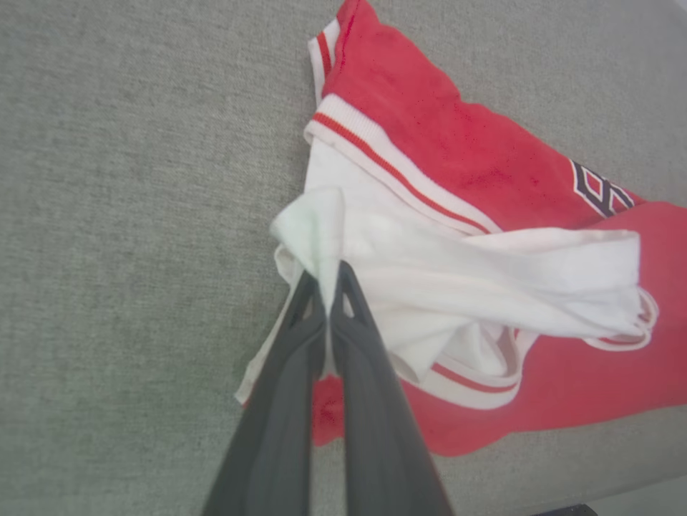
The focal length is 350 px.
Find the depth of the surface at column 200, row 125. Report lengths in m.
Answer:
0.14
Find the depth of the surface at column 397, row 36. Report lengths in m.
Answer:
0.15
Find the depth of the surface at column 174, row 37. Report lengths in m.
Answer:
0.14
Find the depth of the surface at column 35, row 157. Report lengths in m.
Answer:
0.12
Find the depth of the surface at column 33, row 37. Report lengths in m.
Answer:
0.12
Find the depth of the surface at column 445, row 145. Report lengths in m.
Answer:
0.16
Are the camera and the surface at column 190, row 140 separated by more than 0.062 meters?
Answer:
yes
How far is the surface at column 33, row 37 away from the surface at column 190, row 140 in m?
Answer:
0.07
